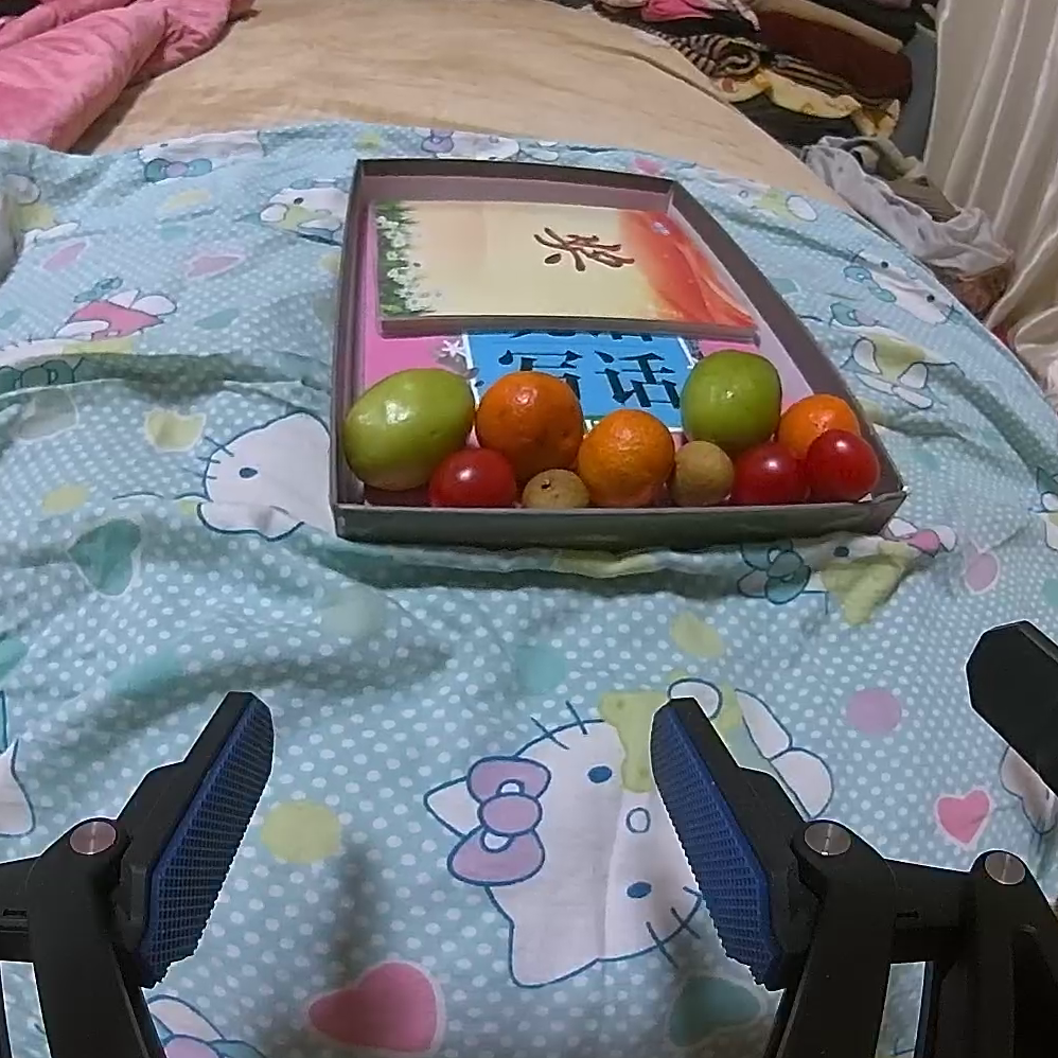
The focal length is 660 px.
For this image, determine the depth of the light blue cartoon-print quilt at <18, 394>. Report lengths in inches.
9.4 inches
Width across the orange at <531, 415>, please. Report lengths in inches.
1.5 inches
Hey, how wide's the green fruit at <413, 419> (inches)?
1.9 inches
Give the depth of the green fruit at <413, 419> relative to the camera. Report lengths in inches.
8.5 inches
